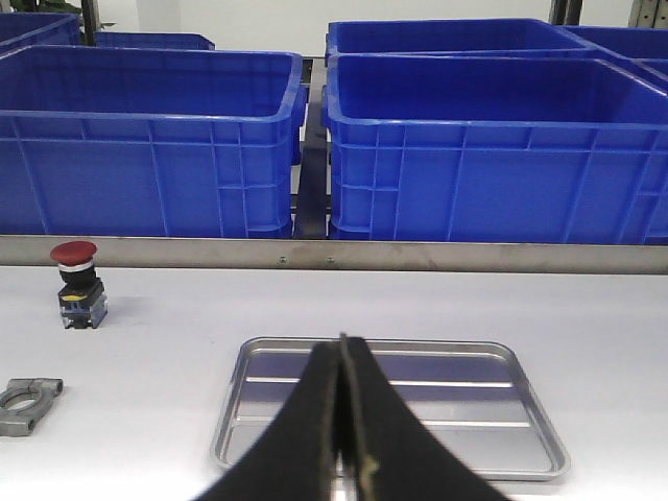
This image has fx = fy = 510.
Query: Depth ordering question: the point at <626, 39> in front of the point at <46, 385> relative to the camera?
Result: no
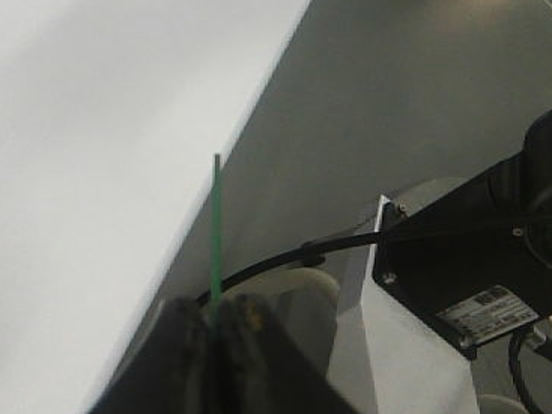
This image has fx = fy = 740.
Query: Depth ordering question: the point at <370, 386> in front of the point at <406, 134> relative to the camera?
Result: yes
